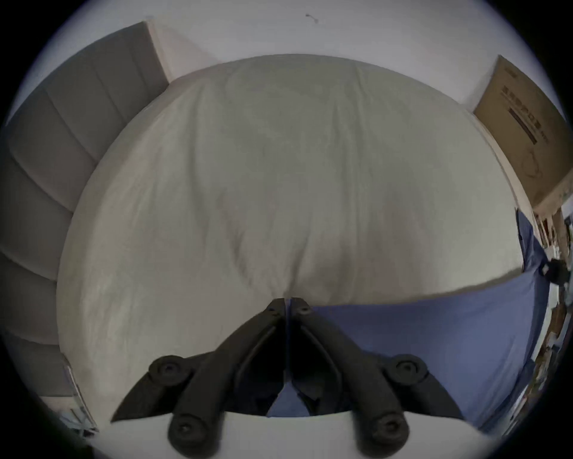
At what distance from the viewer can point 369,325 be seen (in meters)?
0.11

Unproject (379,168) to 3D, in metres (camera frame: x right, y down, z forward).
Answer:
(0.100, -0.067, 0.158)

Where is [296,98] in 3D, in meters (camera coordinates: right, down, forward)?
(0.015, -0.213, 0.222)

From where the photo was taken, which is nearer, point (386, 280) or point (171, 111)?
point (386, 280)

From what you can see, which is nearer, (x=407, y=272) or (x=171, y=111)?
(x=407, y=272)

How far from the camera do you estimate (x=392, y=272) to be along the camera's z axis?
0.12m

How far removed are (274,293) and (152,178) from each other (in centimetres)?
20.2

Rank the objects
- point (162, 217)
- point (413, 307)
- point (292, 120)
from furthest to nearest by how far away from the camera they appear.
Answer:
point (292, 120)
point (162, 217)
point (413, 307)

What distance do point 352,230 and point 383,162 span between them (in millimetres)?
101

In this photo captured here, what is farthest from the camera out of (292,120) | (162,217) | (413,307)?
(292,120)

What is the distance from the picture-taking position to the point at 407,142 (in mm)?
181

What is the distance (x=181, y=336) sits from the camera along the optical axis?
0.10 meters

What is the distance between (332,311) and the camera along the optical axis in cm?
11.3

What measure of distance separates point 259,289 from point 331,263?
0.182ft

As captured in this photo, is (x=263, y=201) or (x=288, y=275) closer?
(x=288, y=275)

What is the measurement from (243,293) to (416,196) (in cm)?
19.0

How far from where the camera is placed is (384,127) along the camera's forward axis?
7.59 inches

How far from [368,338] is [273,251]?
0.10 metres

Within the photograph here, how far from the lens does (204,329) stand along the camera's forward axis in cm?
10.3

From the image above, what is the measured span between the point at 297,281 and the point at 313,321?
4.3cm

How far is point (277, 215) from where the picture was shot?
13.8 centimetres

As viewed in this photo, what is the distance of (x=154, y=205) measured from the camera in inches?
5.80

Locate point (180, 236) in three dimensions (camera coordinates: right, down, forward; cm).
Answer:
(-9.4, 0.5, 13.2)
